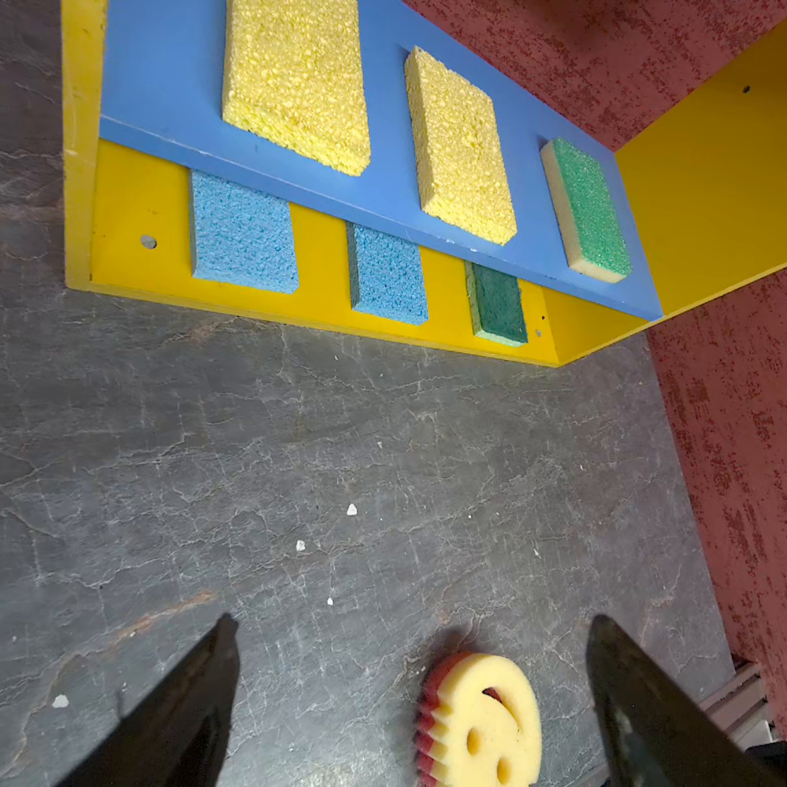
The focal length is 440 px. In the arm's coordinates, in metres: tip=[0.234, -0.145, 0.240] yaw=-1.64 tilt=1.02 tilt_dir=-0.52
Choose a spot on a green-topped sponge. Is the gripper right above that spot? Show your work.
Green-topped sponge: at (572, 170)
Spot straight below the gripper: (183, 616)
Gap right in the picture ≈ 0.224 m
Gap up in the picture ≈ 0.330 m
Picture right, in the arm's axes = (cos(yaw), sin(yaw)) = (cos(-1.64), sin(-1.64)) = (-0.069, -0.998)
Picture up, in the arm's axes = (-sin(yaw), cos(yaw)) = (0.998, -0.069)
Move = gap right × picture right + gap up × picture up = 0.224 × (-0.069, -0.998) + 0.330 × (0.998, -0.069) = (0.314, -0.246) m
New position = tip + move = (0.234, -0.145) + (0.314, -0.246) = (0.548, -0.391) m
Distance to move = √(0.314² + (-0.246)²) = 0.399 m
Lined up (within 0.02 m)? 0.399 ≥ 0.02, so no
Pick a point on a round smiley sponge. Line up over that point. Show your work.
Round smiley sponge: at (477, 711)
Spot straight below the gripper: (183, 616)
Gap right in the picture ≈ 0.202 m
Gap up in the picture ≈ -0.063 m
Picture right, in the arm's axes = (cos(yaw), sin(yaw)) = (cos(-1.64), sin(-1.64)) = (-0.069, -0.998)
Picture up, in the arm's axes = (-sin(yaw), cos(yaw)) = (0.998, -0.069)
Move = gap right × picture right + gap up × picture up = 0.202 × (-0.069, -0.998) + (-0.063) × (0.998, -0.069) = (-0.077, -0.197) m
New position = tip + move = (0.234, -0.145) + (-0.077, -0.197) = (0.157, -0.342) m
Distance to move = √((-0.077)² + (-0.197)²) = 0.212 m
Lined up already (within 0.02 m)? 0.212 ≥ 0.02, so no
